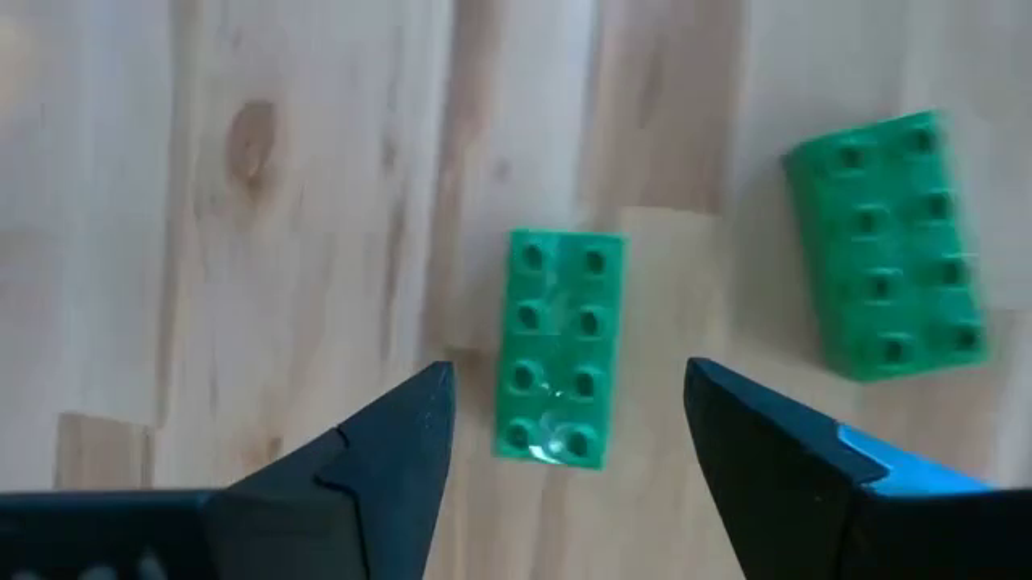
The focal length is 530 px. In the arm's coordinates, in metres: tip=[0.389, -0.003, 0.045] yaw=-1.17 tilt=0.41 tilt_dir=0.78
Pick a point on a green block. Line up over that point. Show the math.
Green block: pixel (558, 369)
Where the gripper would land: (584, 363)
Error right in the picture ~ -0.006 m
Error up in the picture ~ -0.002 m
Picture right, in the arm's axes = (cos(yaw), sin(yaw)) = (cos(-1.17), sin(-1.17)) = (0.390, -0.921)
Picture up, in the arm's axes = (-sin(yaw), cos(yaw)) = (0.921, 0.390)
Move = error right * picture right + error up * picture up = -0.006 * (0.390, -0.921) + (-0.002) * (0.921, 0.390) = (-0.004, 0.005) m
Goal = tip + move = (0.389, -0.003) + (-0.004, 0.005) = (0.385, 0.002) m
Distance to move = sqrt((-0.004)**2 + 0.005**2) = 0.006 m
Already lined up (within 0.02 m)? 0.006 < 0.02, so yes
